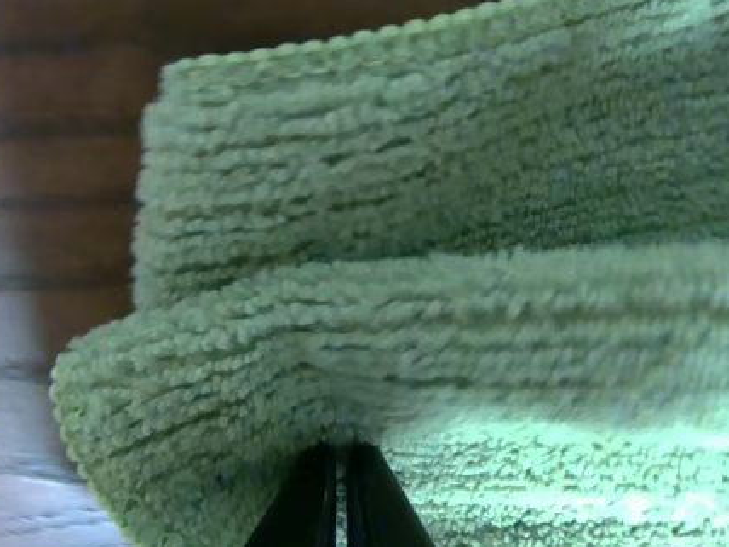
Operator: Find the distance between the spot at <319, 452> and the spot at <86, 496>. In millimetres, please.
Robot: Around 41 mm.
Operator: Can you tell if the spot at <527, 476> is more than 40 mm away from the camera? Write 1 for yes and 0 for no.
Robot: 1
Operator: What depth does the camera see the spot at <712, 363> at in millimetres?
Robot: Around 88 mm.
